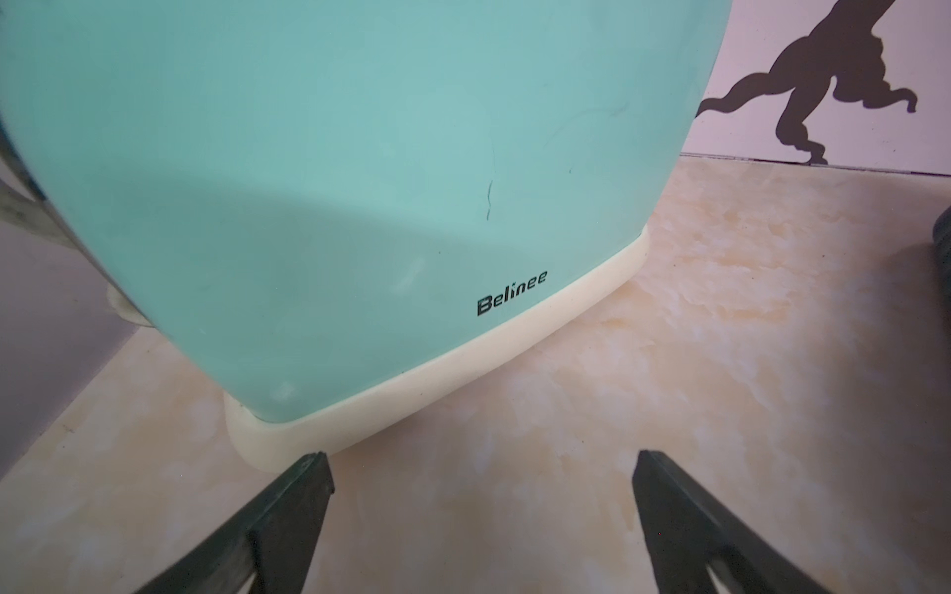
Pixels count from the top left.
TCP correction for the toaster at [360, 155] - left: 1 inch, up: 3 inches
